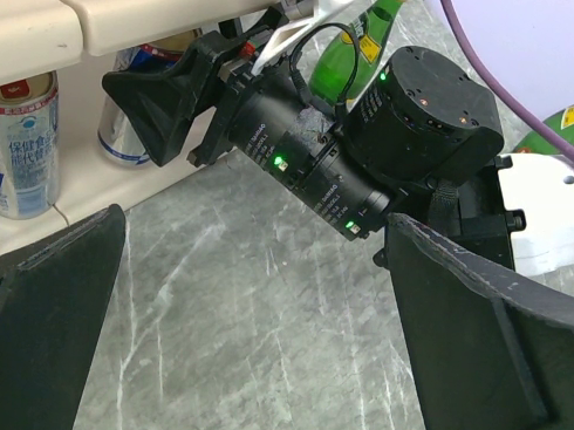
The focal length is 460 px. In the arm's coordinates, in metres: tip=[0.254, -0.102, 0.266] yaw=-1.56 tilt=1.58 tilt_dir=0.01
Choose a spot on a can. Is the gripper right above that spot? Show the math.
Can: pixel (12, 117)
Spot straight below the gripper: (136, 399)
Offset right in the picture ≈ -0.113 m
Offset up in the picture ≈ 0.104 m
Picture right, in the arm's axes = (cos(yaw), sin(yaw)) = (cos(-1.56), sin(-1.56)) = (0.011, -1.000)
Picture up, in the arm's axes = (-sin(yaw), cos(yaw)) = (1.000, 0.011)
Move = offset right · picture right + offset up · picture up = -0.113 · (0.011, -1.000) + 0.104 · (1.000, 0.011) = (0.103, 0.114) m
New position = tip + move = (0.254, -0.102) + (0.103, 0.114) = (0.357, 0.012) m
Distance to move = √(0.103² + 0.114²) = 0.154 m
Lined up (within 0.02 m)? 0.154 ≥ 0.02, so no
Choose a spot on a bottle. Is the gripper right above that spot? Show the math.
Bottle: pixel (333, 70)
Spot straight below the gripper: (136, 399)
Offset right in the picture ≈ 0.154 m
Offset up in the picture ≈ 0.367 m
Picture right, in the arm's axes = (cos(yaw), sin(yaw)) = (cos(-1.56), sin(-1.56)) = (0.011, -1.000)
Picture up, in the arm's axes = (-sin(yaw), cos(yaw)) = (1.000, 0.011)
Move = offset right · picture right + offset up · picture up = 0.154 · (0.011, -1.000) + 0.367 · (1.000, 0.011) = (0.369, -0.150) m
New position = tip + move = (0.254, -0.102) + (0.369, -0.150) = (0.623, -0.252) m
Distance to move = √(0.369² + (-0.150)²) = 0.398 m
Lined up (within 0.02 m)? 0.398 ≥ 0.02, so no
